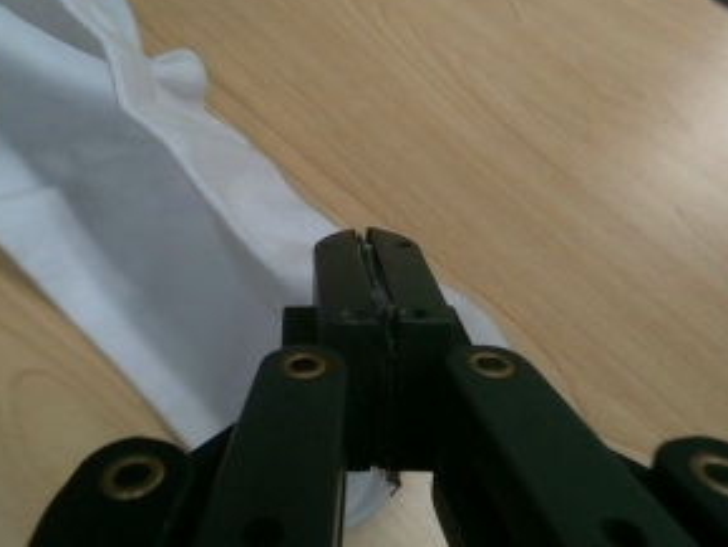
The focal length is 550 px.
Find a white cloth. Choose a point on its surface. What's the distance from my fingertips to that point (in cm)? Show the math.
Where the fingertips would meet: at (356, 286), depth ≈ 11.2 cm
White cloth: at (147, 215), depth ≈ 18.1 cm
Ahead = object depth - fingertip depth = 18.1 - 11.2 = 6.9 cm
Right of the fingertips ≈ -6.4 cm
Down from the fingertips ≈ -1.8 cm
Straight-line distance = √(ahead² + right² + down²) = √(6.9² + (-6.4)² + (-1.8)²) = 9.6 cm
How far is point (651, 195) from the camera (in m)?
0.24
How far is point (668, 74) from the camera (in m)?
0.28
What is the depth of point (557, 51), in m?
0.28
